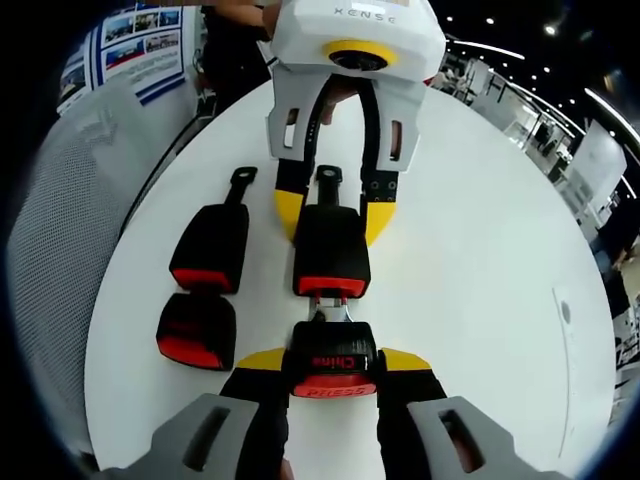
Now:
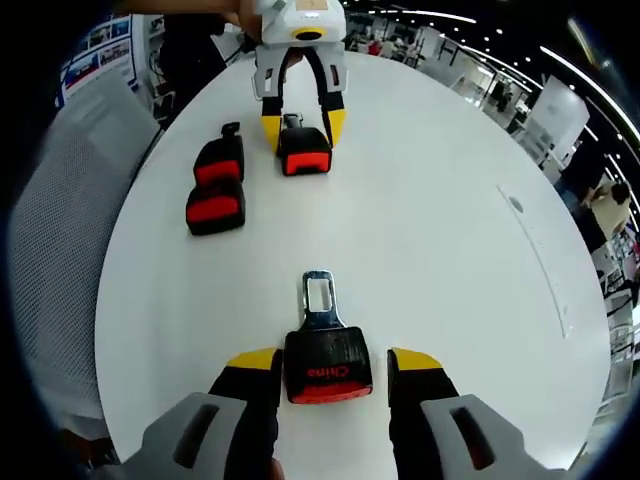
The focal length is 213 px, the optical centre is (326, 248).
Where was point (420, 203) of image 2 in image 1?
[468, 339]
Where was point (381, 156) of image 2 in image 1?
[435, 256]
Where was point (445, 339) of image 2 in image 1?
out of view
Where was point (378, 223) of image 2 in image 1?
hidden
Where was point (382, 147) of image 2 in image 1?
[438, 238]
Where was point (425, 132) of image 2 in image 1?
[486, 206]
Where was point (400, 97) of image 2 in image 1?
[457, 147]
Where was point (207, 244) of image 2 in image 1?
[189, 371]
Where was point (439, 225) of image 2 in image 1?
[481, 369]
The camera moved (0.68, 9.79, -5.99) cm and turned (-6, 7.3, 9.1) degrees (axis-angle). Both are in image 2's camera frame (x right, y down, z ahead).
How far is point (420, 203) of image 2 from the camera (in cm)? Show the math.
In image 1: (468, 339)
Lens distortion: too large to triangulate
Depth by eye ≈ 22.9 cm
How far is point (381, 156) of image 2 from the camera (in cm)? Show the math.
In image 1: (435, 256)
Lens distortion: too large to triangulate
Depth by eye ≈ 26.5 cm
